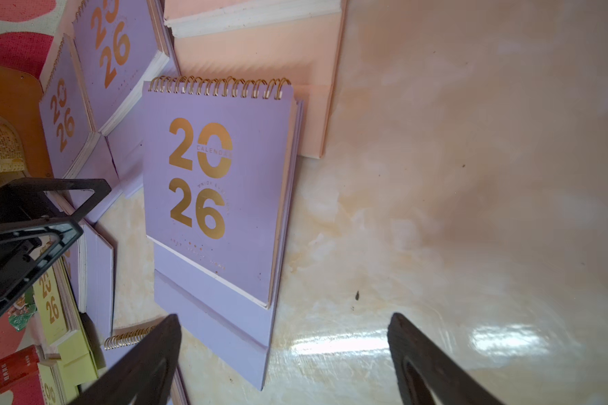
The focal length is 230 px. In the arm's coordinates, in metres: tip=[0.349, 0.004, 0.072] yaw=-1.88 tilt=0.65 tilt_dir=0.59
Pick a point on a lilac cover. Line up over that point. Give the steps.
Lilac cover: pixel (238, 254)
Spot straight below the gripper: (333, 275)
Offset right in the picture ≈ -0.069 m
Offset up in the picture ≈ 0.004 m
Picture right, in the arm's axes = (cos(yaw), sin(yaw)) = (cos(-1.88), sin(-1.88)) = (-0.304, -0.953)
Picture up, in the arm's axes = (-sin(yaw), cos(yaw)) = (0.953, -0.304)
Move = offset right · picture right + offset up · picture up = -0.069 · (-0.304, -0.953) + 0.004 · (0.953, -0.304) = (0.025, 0.065) m
Goal = tip + move = (0.349, 0.004) + (0.025, 0.065) = (0.374, 0.069) m
Length of the move = √(0.025² + 0.065²) = 0.070 m
Already lined up (within 0.02 m)? 0.070 ≥ 0.02, so no
